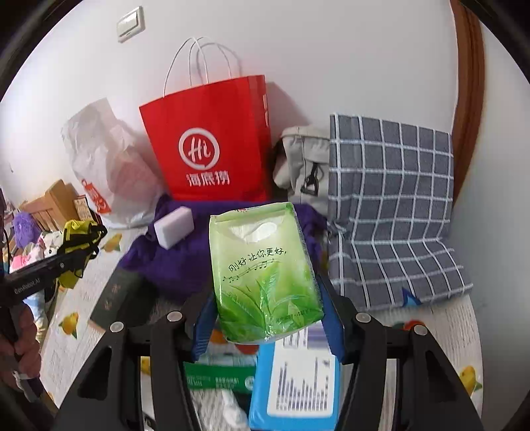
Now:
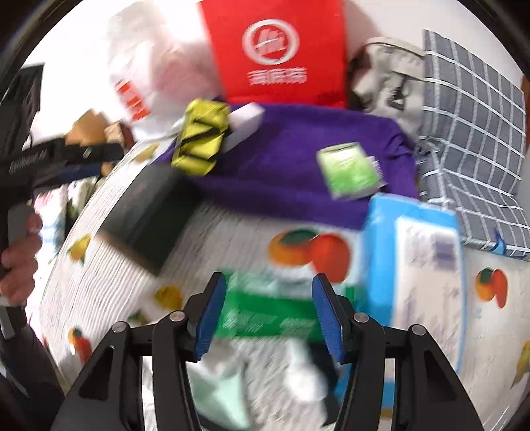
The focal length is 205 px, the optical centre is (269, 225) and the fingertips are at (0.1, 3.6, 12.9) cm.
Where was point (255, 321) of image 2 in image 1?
[198, 379]
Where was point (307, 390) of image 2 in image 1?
[235, 420]
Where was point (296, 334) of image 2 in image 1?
[225, 387]
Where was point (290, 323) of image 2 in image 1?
[221, 380]
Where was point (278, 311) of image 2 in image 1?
[212, 373]
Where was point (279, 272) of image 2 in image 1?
[214, 347]
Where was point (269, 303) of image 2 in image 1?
[207, 368]
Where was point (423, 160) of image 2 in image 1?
[332, 241]
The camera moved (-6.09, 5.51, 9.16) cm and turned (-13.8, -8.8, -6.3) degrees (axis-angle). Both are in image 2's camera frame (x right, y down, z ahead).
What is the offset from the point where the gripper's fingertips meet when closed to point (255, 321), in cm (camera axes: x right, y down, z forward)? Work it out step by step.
In image 1: (198, 379)
Lens distortion: too large to triangulate
Estimated depth ≈ 14.0 cm
Right of the camera ≈ -1.0 cm
Down from the camera ≈ 7.1 cm
From the fingertips = (right, down, depth) − fingertips = (-1.0, 7.1, 14.0) − (0.1, 3.6, 12.9) = (-1.1, 3.5, 1.1) cm
Between the fingers? no
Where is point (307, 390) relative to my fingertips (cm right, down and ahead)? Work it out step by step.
In image 1: (235, 420)
Lens distortion: too large to triangulate
Estimated depth ≈ 11.5 cm
Right of the camera ≈ 2.9 cm
Down from the camera ≈ 12.5 cm
From the fingertips = (right, down, depth) − fingertips = (2.9, 12.5, 11.5) − (0.1, 3.6, 12.9) = (2.8, 8.9, -1.4) cm
Between the fingers? no
